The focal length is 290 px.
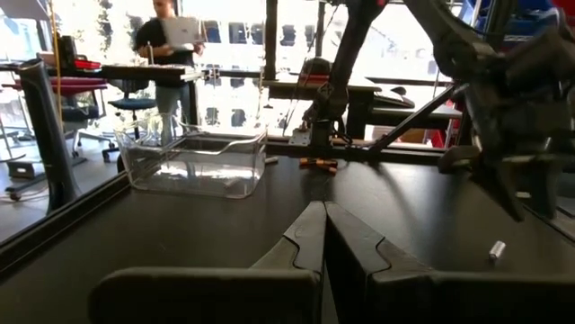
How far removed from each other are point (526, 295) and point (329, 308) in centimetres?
29.4

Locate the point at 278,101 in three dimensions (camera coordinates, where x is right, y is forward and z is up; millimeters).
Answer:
(-47, 1110, 244)

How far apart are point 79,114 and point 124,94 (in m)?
0.46

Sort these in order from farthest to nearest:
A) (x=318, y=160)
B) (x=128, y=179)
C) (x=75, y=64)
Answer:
(x=75, y=64) > (x=318, y=160) > (x=128, y=179)

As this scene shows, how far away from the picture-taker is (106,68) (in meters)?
2.01

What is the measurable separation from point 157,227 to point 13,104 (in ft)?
11.40

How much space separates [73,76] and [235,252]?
232.4cm

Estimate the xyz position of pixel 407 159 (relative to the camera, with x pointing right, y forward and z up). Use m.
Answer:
(0.309, 0.767, 0.015)

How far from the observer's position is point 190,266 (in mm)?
351

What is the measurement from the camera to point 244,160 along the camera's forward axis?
50.2 cm

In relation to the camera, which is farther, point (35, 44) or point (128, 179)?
point (35, 44)

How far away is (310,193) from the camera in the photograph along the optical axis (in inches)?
21.78

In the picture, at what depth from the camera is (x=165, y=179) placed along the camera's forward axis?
1.684 ft

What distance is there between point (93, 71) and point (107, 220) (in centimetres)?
203.6

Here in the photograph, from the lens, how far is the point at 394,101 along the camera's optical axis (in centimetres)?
115.4

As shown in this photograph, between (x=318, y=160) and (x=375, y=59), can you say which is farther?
(x=375, y=59)

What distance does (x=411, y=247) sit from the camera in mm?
406

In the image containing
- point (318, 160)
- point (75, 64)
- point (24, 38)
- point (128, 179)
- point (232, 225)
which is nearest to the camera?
point (232, 225)

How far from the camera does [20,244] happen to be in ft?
1.18

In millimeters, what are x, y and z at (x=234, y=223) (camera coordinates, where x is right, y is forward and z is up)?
(-86, 444, -89)

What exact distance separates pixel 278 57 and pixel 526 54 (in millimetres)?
867

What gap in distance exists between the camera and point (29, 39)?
109.38 inches

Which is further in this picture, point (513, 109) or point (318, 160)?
point (318, 160)
